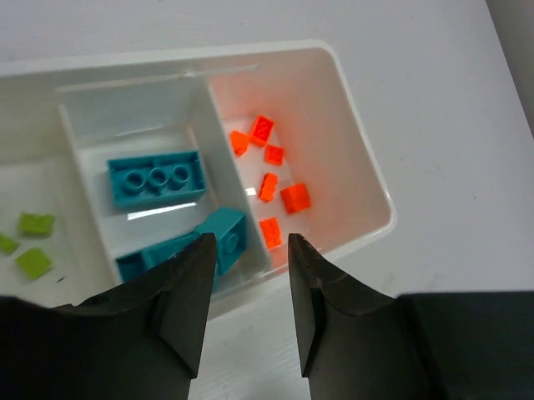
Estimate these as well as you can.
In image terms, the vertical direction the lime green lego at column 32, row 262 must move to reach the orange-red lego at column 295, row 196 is up.
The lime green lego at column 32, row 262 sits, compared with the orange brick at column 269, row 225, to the left in the photo.
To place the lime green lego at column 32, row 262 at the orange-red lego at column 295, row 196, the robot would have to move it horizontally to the right in the image.
